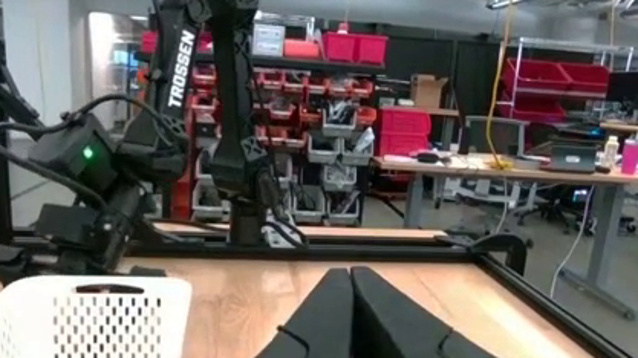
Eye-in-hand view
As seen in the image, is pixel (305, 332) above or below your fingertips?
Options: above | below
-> below
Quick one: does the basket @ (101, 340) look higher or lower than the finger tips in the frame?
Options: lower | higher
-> lower
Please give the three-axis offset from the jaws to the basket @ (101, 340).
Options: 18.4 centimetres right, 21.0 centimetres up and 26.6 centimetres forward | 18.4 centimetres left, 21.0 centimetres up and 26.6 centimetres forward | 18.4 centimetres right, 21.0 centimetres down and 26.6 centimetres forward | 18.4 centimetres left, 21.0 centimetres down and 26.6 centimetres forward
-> 18.4 centimetres left, 21.0 centimetres down and 26.6 centimetres forward
